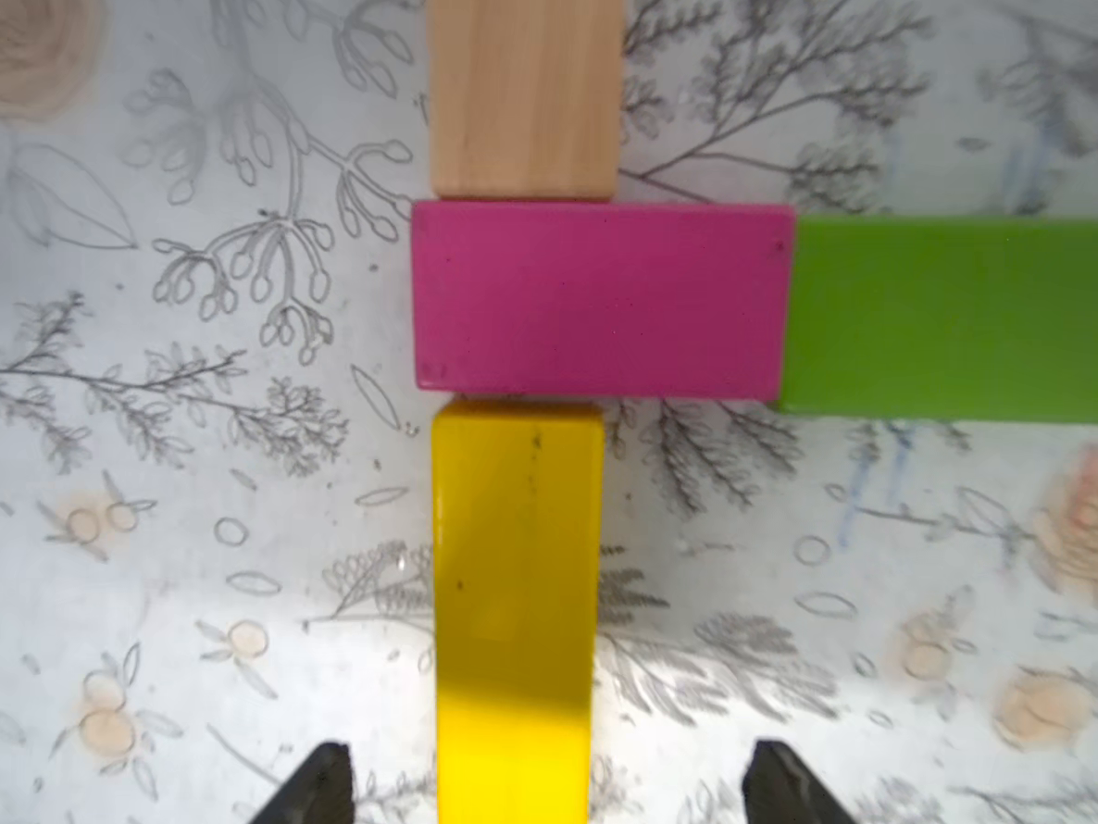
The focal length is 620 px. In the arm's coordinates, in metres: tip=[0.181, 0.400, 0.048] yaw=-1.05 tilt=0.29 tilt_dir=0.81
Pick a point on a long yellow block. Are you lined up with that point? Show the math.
Long yellow block: at (516, 636)
Spot straight below the gripper: (564, 691)
Offset right in the image ≈ -0.009 m
Offset up in the image ≈ 0.010 m
Image right, in the arm's axes = (cos(yaw), sin(yaw)) = (cos(-1.05), sin(-1.05)) = (0.498, -0.867)
Image up, in the arm's axes = (-sin(yaw), cos(yaw)) = (0.867, 0.498)
Move = offset right × image right + offset up × image up = -0.009 × (0.498, -0.867) + 0.010 × (0.867, 0.498) = (0.004, 0.013) m
Goal = tip + move = (0.181, 0.400) + (0.004, 0.013) = (0.185, 0.413) m
Length of the move = √(0.004² + 0.013²) = 0.014 m
Lined up (within 0.02 m)? 0.014 < 0.02, so yes
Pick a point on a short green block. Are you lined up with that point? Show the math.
Short green block: at (987, 318)
Spot straight below the gripper: (564, 691)
Offset right in the image ≈ 0.065 m
Offset up in the image ≈ 0.064 m
Image right, in the arm's axes = (cos(yaw), sin(yaw)) = (cos(-1.05), sin(-1.05)) = (0.498, -0.867)
Image up, in the arm's axes = (-sin(yaw), cos(yaw)) = (0.867, 0.498)
Move = offset right × image right + offset up × image up = 0.065 × (0.498, -0.867) + 0.064 × (0.867, 0.498) = (0.088, -0.024) m
Goal = tip + move = (0.181, 0.400) + (0.088, -0.024) = (0.269, 0.376) m
Length of the move = √(0.088² + (-0.024)²) = 0.091 m
Lined up (within 0.02 m)? 0.091 ≥ 0.02, so no
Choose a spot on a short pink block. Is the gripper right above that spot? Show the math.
Short pink block: at (598, 299)
Spot straight below the gripper: (564, 691)
Offset right in the image ≈ 0.005 m
Offset up in the image ≈ 0.066 m
Image right, in the arm's axes = (cos(yaw), sin(yaw)) = (cos(-1.05), sin(-1.05)) = (0.498, -0.867)
Image up, in the arm's axes = (-sin(yaw), cos(yaw)) = (0.867, 0.498)
Move = offset right × image right + offset up × image up = 0.005 × (0.498, -0.867) + 0.066 × (0.867, 0.498) = (0.060, 0.029) m
Goal = tip + move = (0.181, 0.400) + (0.060, 0.029) = (0.241, 0.429) m
Length of the move = √(0.060² + 0.029²) = 0.067 m
Lined up (within 0.02 m)? 0.067 ≥ 0.02, so no
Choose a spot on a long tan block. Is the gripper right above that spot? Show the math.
Long tan block: at (525, 30)
Spot straight below the gripper: (564, 691)
Offset right in the image ≈ -0.006 m
Offset up in the image ≈ 0.104 m
Image right, in the arm's axes = (cos(yaw), sin(yaw)) = (cos(-1.05), sin(-1.05)) = (0.498, -0.867)
Image up, in the arm's axes = (-sin(yaw), cos(yaw)) = (0.867, 0.498)
Move = offset right × image right + offset up × image up = -0.006 × (0.498, -0.867) + 0.104 × (0.867, 0.498) = (0.087, 0.057) m
Goal = tip + move = (0.181, 0.400) + (0.087, 0.057) = (0.268, 0.457) m
Length of the move = √(0.087² + 0.057²) = 0.104 m
Lined up (within 0.02 m)? 0.104 ≥ 0.02, so no
